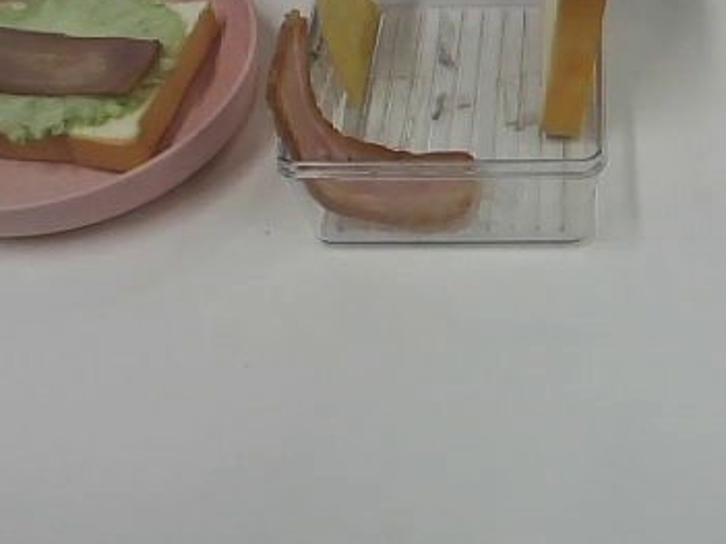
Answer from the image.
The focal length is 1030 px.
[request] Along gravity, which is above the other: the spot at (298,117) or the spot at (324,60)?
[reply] the spot at (298,117)
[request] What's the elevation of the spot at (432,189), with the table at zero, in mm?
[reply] 27 millimeters
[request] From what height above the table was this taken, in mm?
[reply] 319 millimeters
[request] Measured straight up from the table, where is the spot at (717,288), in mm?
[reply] 0 millimeters
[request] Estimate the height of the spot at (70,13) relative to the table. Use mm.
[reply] 15 millimeters
